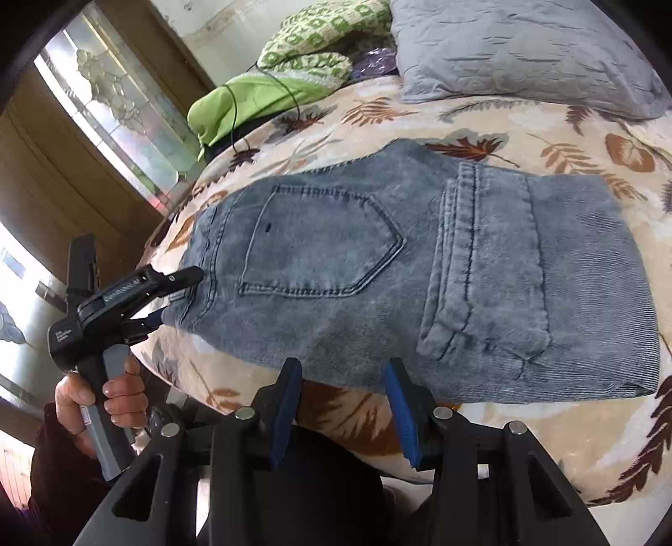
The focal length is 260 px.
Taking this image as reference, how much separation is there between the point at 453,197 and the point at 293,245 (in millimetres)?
141

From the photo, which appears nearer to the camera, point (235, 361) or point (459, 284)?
point (459, 284)

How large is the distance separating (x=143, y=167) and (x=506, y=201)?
42.92 inches

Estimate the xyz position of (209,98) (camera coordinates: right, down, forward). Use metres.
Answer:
(-0.325, -0.489, 0.436)

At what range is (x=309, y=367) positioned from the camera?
163mm

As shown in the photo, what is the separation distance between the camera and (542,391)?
4.30 inches

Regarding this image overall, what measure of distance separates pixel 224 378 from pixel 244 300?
0.09 metres

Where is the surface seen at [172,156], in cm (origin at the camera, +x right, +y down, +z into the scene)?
(-68.1, -56.6, 76.3)

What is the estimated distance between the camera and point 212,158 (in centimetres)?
51.9

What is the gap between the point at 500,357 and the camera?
0.13 metres

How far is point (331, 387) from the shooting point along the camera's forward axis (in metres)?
0.19

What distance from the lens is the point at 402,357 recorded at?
153 millimetres

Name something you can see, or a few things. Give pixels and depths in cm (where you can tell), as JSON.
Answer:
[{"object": "leaf-patterned blanket", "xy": [567, 441]}, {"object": "green cloth", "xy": [252, 101], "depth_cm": 45.5}, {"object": "window", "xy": [109, 105]}, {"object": "grey quilted pillow", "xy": [525, 51]}, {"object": "green-patterned cloth", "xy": [319, 42]}]

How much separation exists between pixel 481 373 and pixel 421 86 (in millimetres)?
510

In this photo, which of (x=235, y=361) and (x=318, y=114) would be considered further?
(x=318, y=114)

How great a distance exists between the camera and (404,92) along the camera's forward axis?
395 millimetres

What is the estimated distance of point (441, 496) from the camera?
0.04 meters

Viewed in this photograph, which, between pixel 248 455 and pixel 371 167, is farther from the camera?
pixel 371 167
